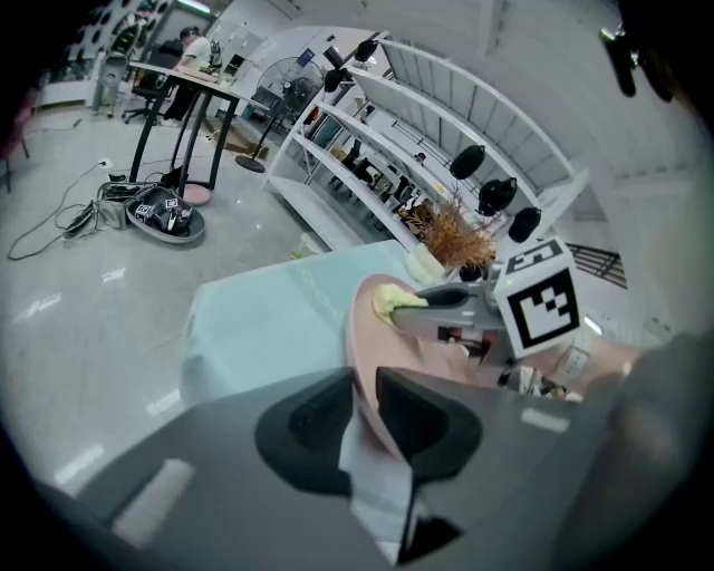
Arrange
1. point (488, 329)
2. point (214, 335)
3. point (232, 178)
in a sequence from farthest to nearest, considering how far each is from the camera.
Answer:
point (232, 178) > point (488, 329) > point (214, 335)

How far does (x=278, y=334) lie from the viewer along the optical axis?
0.12m

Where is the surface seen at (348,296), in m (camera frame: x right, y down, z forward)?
(-0.014, 0.016, 0.204)

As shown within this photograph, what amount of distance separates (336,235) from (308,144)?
86.9 cm

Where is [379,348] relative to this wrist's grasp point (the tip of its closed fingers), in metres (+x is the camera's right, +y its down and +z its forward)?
(0.013, 0.018, 0.065)

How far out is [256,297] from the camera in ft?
0.40

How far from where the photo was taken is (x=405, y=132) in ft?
15.86

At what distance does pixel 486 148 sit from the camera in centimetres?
72.8

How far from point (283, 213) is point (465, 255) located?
5.329 ft

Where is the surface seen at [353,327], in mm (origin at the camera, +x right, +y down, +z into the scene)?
(-6, 34, 126)

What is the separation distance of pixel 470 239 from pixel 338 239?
4.096 feet

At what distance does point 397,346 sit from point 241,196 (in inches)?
67.20

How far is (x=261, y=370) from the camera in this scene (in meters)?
0.09

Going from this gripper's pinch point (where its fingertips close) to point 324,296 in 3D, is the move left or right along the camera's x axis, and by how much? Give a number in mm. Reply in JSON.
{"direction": "left", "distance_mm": 47}

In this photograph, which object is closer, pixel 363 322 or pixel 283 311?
pixel 283 311

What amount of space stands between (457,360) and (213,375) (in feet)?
1.01

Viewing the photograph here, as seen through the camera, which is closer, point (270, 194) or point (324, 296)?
point (324, 296)

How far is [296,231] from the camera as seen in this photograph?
1.45 m

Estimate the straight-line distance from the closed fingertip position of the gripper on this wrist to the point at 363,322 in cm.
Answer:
6.9

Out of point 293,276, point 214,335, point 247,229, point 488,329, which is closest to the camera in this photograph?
point 214,335

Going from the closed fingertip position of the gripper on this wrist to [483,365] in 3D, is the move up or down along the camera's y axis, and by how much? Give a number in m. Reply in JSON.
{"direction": "down", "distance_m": 0.028}

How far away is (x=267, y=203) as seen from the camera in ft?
4.61

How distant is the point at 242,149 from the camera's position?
164.5 centimetres

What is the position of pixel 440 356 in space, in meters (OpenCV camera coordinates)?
(0.129, 0.118, 0.244)

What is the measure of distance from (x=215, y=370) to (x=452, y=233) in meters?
0.44

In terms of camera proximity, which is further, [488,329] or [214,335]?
[488,329]

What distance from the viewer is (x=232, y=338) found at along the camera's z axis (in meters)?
0.09
